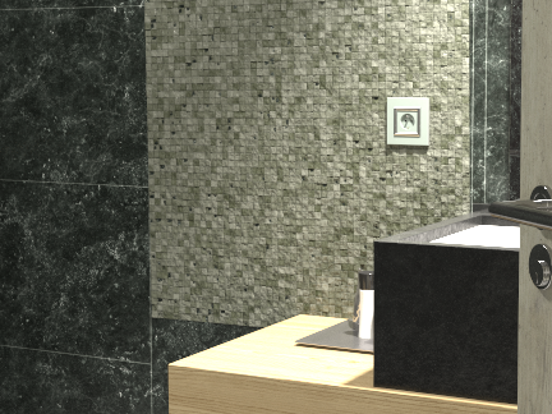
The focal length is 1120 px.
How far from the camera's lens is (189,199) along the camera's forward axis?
340 cm

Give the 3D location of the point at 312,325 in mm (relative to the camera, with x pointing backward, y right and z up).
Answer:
(-3098, 103, -325)

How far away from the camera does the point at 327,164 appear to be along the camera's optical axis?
316cm

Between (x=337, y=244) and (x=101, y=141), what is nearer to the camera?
(x=337, y=244)

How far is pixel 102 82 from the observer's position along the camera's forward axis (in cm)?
353

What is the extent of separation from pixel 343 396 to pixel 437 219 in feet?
2.35

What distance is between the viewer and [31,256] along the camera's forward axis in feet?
12.3

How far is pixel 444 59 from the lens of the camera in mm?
2946

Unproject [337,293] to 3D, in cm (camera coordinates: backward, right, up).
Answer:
(-318, 18, -24)

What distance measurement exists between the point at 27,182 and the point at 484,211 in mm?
1563

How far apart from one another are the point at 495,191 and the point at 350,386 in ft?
2.46

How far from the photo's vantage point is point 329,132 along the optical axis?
314 centimetres

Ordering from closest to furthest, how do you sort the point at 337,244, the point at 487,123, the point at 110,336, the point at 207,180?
the point at 487,123 → the point at 337,244 → the point at 207,180 → the point at 110,336

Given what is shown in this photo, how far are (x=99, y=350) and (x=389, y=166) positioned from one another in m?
1.18

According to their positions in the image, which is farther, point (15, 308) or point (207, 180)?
point (15, 308)

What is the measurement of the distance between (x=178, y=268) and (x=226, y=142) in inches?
16.8

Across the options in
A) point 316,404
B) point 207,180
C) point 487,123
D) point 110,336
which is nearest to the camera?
point 316,404

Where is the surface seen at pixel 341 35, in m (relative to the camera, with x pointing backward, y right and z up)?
(-3.09, 0.18, 0.48)

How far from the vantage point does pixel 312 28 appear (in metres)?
3.14

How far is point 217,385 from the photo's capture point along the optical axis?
104 inches

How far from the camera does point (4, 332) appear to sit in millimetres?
3828

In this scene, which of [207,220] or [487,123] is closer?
[487,123]

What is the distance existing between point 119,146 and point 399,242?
1.37 meters
